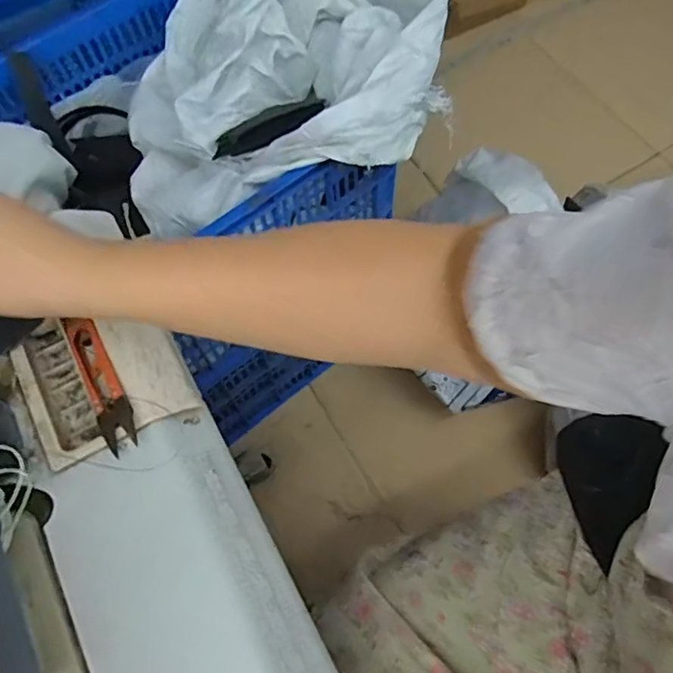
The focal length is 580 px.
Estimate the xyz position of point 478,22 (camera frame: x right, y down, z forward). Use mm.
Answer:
(353, -782, 1463)

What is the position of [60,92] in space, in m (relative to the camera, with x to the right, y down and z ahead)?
(-0.372, -0.328, 0.792)

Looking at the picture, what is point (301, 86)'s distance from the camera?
2.480 feet

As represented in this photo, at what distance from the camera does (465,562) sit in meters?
0.49

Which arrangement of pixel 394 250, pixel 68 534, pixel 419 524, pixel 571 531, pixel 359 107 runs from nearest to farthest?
1. pixel 394 250
2. pixel 68 534
3. pixel 571 531
4. pixel 359 107
5. pixel 419 524

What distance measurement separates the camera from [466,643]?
18.15 inches

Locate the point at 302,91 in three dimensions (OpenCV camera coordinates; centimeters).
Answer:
(-4.4, -31.6, 75.9)

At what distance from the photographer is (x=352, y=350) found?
34.8 centimetres

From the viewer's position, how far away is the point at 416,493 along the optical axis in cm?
105.1

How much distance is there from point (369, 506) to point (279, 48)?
0.76 m

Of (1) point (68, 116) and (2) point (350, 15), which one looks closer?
(2) point (350, 15)

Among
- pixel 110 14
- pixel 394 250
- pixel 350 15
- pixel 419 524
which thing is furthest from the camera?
pixel 419 524

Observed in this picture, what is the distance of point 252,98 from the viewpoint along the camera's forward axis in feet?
2.40

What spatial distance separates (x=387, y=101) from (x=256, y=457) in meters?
0.66

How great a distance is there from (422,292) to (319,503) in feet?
2.65

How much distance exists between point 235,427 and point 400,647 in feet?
2.11

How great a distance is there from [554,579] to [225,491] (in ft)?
0.91

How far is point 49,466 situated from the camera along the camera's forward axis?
1.254ft

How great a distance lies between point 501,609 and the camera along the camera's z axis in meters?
0.47

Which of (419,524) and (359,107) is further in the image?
(419,524)

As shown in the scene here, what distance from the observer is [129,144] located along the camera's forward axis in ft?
2.54

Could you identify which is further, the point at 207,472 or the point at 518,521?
the point at 518,521

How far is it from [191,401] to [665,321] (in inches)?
11.96
